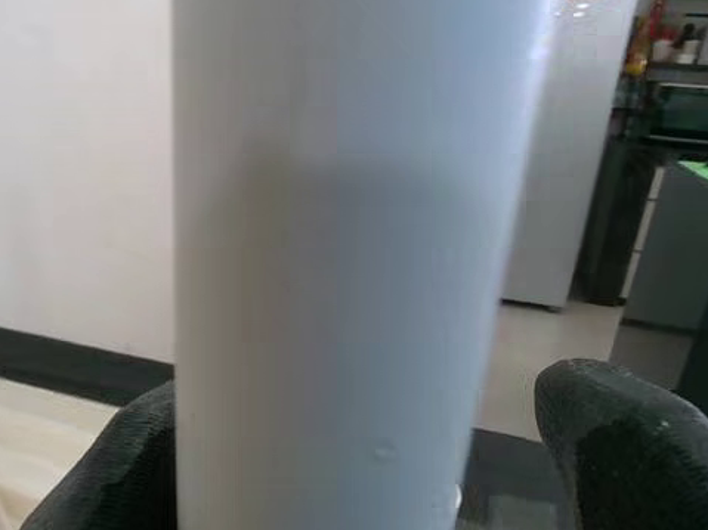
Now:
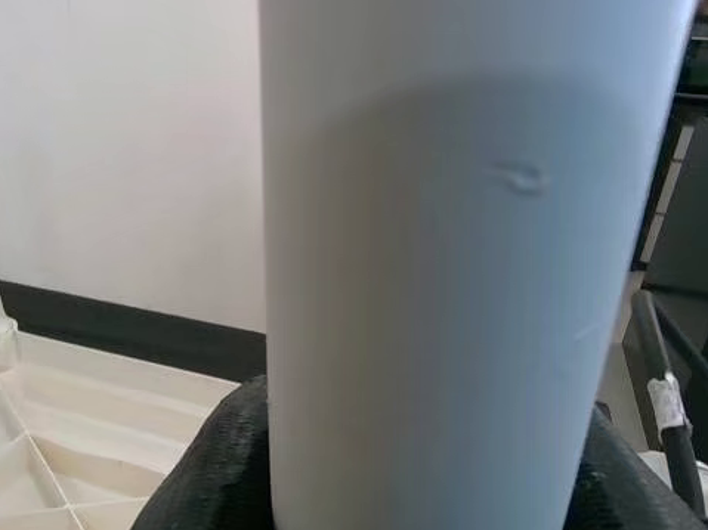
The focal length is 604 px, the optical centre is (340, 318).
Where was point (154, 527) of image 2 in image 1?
on the gripper
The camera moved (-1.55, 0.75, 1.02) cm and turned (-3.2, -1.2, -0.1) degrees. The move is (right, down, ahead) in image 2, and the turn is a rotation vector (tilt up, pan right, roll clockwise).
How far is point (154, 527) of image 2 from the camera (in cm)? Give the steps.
Match in image 1: it moves with the camera, so can't triangulate
Estimated depth ≈ 5.9 cm
